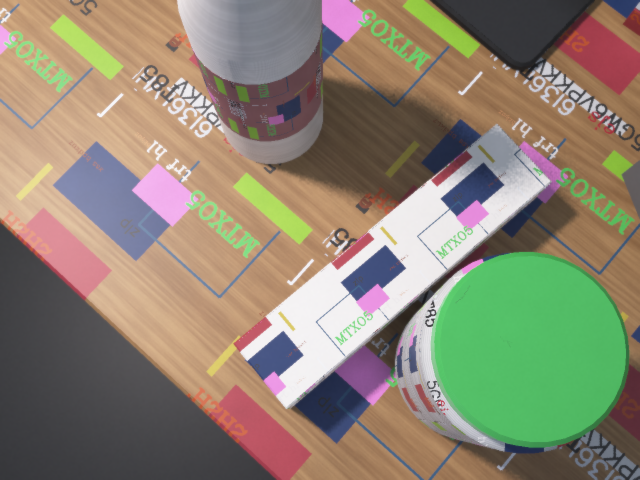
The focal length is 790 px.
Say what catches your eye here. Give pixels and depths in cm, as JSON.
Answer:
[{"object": "box", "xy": [391, 266], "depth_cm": 40.3}]

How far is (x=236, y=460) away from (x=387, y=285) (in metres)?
0.676

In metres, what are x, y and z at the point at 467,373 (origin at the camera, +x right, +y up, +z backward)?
(0.054, -0.049, -0.288)

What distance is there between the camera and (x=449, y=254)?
1.324 feet

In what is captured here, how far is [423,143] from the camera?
457 millimetres

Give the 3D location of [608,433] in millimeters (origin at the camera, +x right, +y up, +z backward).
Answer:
(155, -104, -423)

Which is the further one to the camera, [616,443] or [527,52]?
[527,52]

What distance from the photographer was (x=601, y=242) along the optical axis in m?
0.444

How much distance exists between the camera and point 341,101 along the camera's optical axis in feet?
1.519

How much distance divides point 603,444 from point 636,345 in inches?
2.24

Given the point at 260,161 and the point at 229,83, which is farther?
the point at 260,161

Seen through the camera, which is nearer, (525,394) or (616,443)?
(525,394)

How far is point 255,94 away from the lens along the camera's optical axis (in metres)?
0.354

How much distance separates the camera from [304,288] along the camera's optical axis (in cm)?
40.1

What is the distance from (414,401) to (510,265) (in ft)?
0.354

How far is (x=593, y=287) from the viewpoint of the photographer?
0.294 metres

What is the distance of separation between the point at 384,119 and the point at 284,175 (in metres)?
0.067

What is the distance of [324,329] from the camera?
396 mm
